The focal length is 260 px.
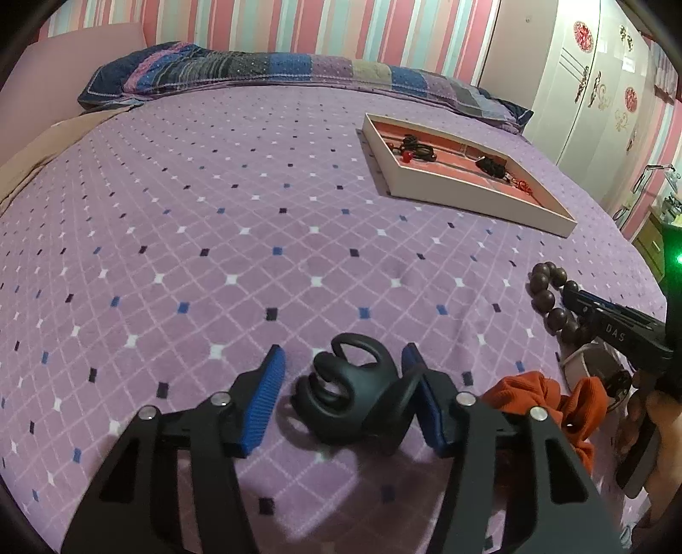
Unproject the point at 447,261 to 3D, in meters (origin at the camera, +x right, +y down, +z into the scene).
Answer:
(0.086, -0.015, 0.200)

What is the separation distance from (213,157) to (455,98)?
1.153 meters

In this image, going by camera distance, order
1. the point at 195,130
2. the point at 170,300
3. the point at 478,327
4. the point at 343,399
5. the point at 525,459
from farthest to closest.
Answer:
the point at 195,130 > the point at 478,327 > the point at 170,300 > the point at 343,399 > the point at 525,459

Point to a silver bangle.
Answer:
(590, 369)

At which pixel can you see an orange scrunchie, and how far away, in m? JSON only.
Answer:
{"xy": [550, 396], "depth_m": 0.100}

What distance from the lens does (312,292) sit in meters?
0.158

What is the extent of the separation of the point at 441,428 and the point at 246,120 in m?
0.523

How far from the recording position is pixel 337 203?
0.763ft

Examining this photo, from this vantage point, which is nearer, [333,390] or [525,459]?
[525,459]

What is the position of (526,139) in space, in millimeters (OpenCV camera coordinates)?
(985, -744, 988)

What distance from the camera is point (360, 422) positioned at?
9.1 cm

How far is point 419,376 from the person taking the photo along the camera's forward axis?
90mm

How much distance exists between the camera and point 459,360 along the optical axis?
0.456 ft

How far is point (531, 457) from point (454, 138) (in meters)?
0.529

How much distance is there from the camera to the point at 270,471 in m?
0.087

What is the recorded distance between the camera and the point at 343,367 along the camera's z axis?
3.97 inches

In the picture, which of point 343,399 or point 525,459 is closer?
point 525,459

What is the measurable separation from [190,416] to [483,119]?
1.429m

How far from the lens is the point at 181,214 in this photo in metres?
0.193
